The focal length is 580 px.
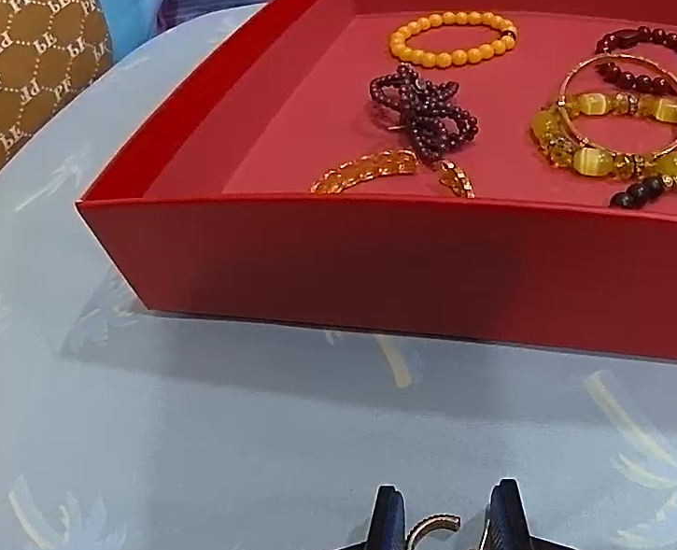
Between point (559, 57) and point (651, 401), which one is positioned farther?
point (559, 57)

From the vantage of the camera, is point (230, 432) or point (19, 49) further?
point (19, 49)

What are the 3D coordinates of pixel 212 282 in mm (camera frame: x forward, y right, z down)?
(168, -37, 1)

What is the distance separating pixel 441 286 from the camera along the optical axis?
138mm

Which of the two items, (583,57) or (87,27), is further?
(87,27)

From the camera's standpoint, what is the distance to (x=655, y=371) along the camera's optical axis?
0.132 meters

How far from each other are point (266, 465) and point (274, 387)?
0.94 inches

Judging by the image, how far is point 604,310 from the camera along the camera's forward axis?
0.414 ft

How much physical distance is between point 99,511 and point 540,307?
13.3cm

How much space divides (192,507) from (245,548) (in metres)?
0.020

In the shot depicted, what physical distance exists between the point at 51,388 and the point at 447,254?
14.4cm

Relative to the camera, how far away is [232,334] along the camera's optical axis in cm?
17.8

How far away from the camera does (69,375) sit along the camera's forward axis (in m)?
0.185

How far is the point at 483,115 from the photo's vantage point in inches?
9.02

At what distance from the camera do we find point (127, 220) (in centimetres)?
15.5

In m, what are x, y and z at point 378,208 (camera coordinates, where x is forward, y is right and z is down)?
(0.124, 0.008, -0.014)

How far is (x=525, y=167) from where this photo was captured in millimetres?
199

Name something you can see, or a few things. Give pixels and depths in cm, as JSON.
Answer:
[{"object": "red tray", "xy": [539, 304], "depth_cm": 13.2}]
